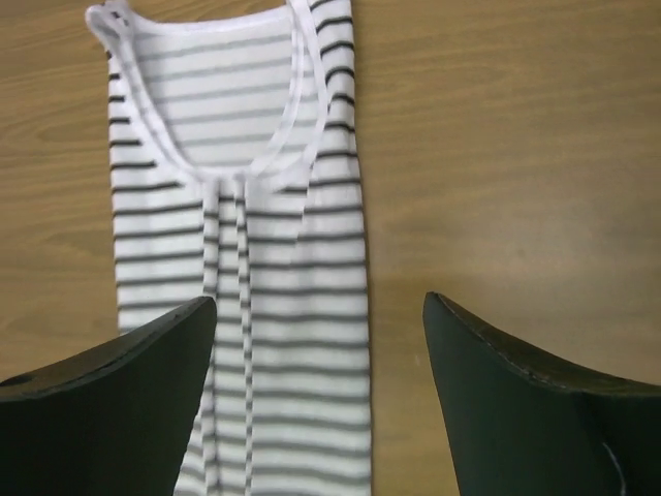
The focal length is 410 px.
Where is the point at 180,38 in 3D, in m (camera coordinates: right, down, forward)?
(-0.114, -0.158, 0.302)

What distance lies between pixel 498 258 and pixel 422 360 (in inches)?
3.14

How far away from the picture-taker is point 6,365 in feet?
1.141

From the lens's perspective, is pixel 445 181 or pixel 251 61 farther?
pixel 251 61

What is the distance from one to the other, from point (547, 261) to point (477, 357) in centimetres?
18.1

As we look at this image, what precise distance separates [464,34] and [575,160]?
0.343 feet

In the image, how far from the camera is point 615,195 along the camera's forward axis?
23.6 cm

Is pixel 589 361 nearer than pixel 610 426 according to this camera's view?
No

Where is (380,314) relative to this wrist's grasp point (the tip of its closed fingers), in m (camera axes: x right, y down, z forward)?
(0.037, 0.023, 0.121)

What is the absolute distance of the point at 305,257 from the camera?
0.281 meters

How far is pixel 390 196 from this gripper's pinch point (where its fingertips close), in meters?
0.137

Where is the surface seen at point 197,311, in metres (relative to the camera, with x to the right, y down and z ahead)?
(-0.042, 0.019, 0.128)

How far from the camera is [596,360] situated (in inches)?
9.38

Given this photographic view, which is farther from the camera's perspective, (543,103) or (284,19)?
(284,19)

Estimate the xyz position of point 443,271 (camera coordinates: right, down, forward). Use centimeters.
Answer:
(7.1, 1.3, 26.0)

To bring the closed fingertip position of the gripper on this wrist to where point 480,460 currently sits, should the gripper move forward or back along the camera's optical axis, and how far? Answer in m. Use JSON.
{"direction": "back", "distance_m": 0.057}

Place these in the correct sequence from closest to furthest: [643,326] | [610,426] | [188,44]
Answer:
1. [610,426]
2. [643,326]
3. [188,44]

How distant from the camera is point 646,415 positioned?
0.045m

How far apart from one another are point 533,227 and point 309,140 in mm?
155

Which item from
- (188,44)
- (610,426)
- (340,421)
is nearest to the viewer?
(610,426)

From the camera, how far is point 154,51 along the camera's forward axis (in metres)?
0.307

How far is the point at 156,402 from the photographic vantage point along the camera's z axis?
9.9cm

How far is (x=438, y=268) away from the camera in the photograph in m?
0.260

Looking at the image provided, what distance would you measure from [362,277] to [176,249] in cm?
14.0

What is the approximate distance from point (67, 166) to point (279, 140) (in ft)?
0.611

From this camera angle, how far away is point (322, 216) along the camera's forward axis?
0.278 metres

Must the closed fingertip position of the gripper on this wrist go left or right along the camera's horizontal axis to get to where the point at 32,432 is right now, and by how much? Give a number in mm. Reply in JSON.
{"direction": "left", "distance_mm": 39}
